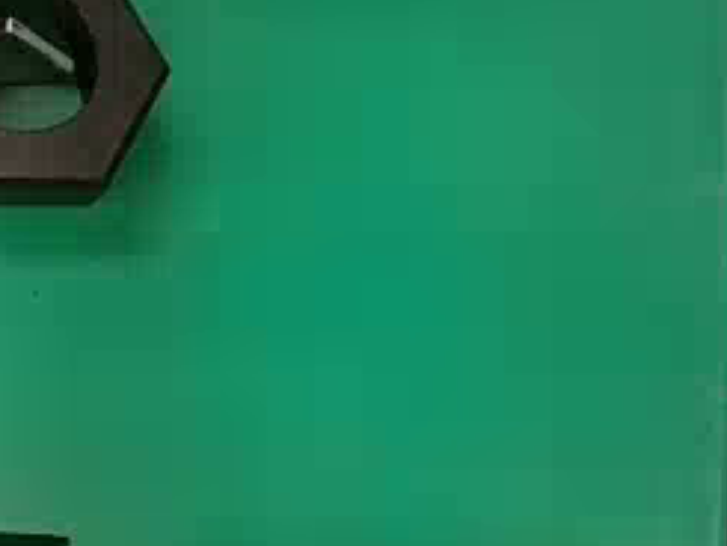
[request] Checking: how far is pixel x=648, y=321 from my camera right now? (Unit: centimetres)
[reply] 43.0cm
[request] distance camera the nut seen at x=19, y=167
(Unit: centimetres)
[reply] 21.2cm
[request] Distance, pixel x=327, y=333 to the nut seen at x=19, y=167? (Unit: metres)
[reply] 0.155m
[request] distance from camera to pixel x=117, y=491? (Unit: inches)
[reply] 10.6in
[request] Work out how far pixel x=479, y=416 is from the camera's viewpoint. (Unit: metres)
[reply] 0.360m
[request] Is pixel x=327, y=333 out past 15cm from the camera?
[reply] yes
